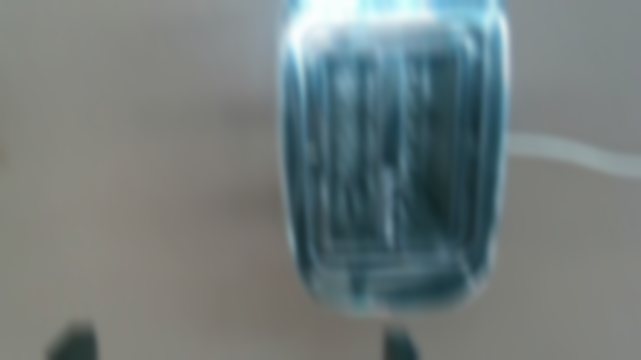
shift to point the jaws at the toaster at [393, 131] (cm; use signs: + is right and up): [9, 6]
